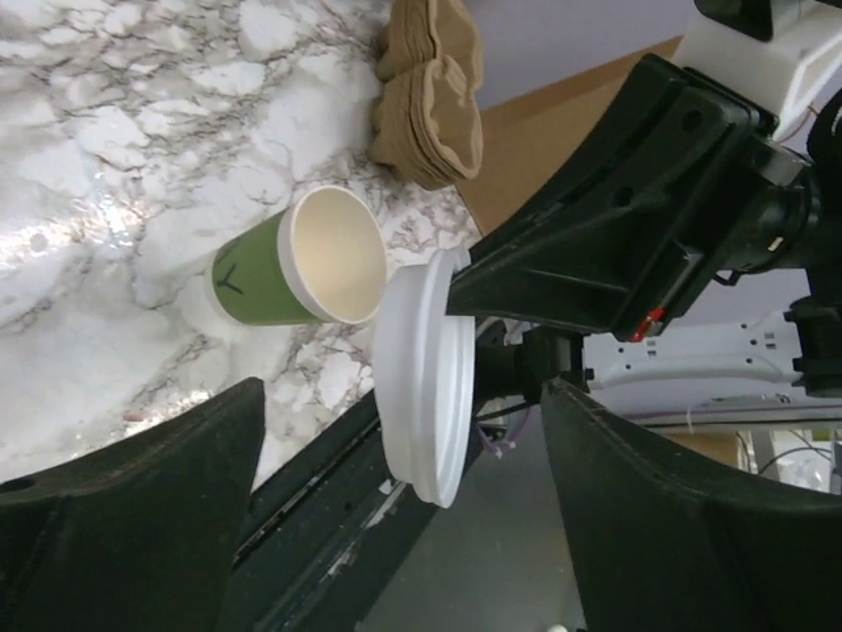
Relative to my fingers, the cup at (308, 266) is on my left.
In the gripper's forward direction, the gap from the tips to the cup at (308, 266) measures 14.9 cm.
